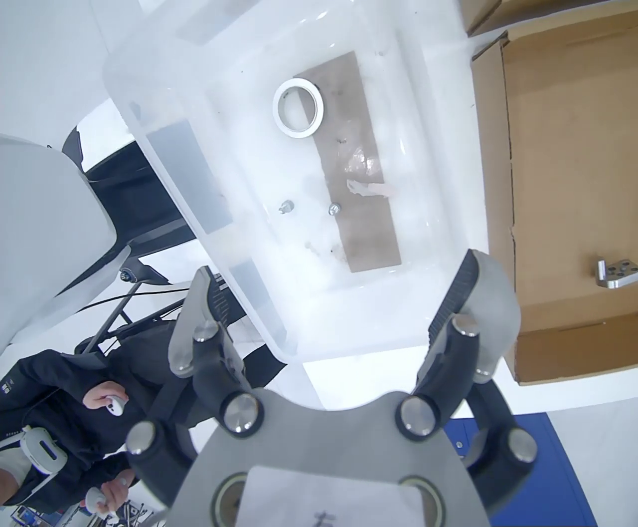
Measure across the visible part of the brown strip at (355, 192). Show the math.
Real size ≈ 21.5 cm
Edge pixels: (326, 62), (373, 269)
Apparent size = √((373 - 326)² + (269 - 62)²) = 212 px
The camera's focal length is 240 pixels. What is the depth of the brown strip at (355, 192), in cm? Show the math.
Depth = focal length · real size / apparent size = 240 · 21.5 / 212 = 24.3 cm
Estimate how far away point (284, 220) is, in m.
0.283
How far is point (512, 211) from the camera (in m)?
0.182
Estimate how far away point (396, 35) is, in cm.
19.5
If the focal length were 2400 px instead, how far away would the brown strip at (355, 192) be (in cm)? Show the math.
Depth = focal length · real size / apparent size = 2400 · 21.5 / 212 = 243.4 cm
